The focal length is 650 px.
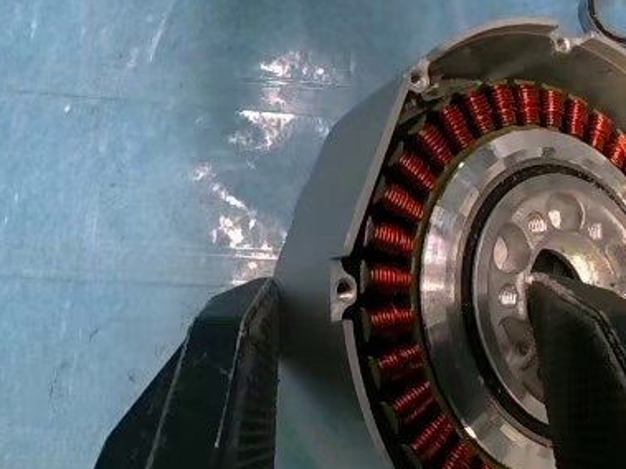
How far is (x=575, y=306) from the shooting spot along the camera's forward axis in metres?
0.086

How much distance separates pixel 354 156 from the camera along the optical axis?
0.342ft

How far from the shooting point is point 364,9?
0.147 meters

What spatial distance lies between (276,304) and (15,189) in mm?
63

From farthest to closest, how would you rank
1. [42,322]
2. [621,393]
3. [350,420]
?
[42,322]
[350,420]
[621,393]

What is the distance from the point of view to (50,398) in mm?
120

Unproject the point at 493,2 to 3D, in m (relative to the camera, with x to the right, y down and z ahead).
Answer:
(0.043, -0.055, 0.153)

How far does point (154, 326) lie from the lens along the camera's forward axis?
126mm

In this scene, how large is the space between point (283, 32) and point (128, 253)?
59 millimetres

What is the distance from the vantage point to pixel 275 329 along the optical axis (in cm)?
9.6

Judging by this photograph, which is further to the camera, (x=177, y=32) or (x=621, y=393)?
(x=177, y=32)

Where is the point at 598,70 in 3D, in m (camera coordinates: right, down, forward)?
(0.054, -0.031, 0.121)

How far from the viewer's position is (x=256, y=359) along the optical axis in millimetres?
80

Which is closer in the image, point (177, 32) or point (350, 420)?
point (350, 420)

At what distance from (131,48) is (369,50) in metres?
0.051

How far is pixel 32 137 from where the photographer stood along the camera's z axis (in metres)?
0.131

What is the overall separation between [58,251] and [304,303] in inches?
2.19

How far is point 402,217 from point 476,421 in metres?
0.033

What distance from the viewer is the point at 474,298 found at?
4.01 inches

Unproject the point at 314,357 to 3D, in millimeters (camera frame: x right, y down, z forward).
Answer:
(0, 18, 97)

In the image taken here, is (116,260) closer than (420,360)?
No

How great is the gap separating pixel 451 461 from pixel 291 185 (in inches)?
2.52

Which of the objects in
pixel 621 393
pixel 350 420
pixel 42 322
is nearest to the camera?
pixel 621 393
